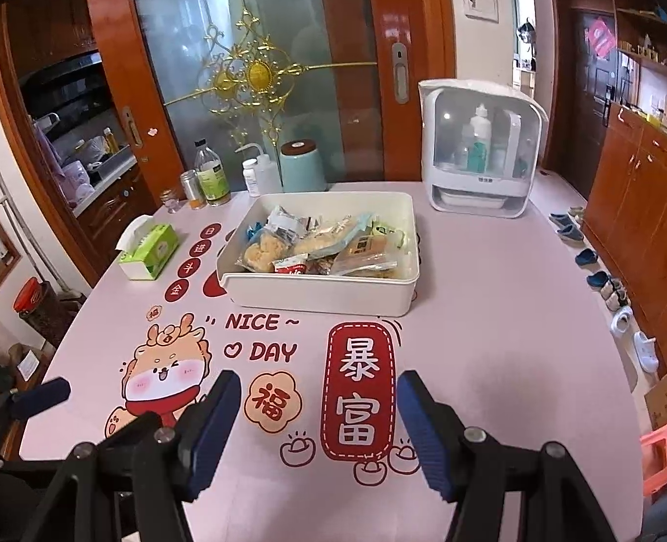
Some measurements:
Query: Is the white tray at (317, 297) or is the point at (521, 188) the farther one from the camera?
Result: The point at (521, 188)
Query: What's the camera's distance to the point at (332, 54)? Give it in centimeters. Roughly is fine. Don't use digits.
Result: Sixty centimetres
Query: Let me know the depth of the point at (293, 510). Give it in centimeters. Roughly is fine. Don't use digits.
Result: Twenty-six centimetres
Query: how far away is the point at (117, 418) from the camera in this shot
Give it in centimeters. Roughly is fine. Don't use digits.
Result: Thirty-four centimetres
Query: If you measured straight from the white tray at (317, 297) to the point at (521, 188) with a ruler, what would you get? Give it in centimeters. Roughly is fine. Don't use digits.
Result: Fifty centimetres
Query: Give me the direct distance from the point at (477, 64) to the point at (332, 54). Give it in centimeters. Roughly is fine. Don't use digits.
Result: Thirty-five centimetres
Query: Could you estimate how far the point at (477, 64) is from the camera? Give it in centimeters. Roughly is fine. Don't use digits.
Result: Fifty-three centimetres
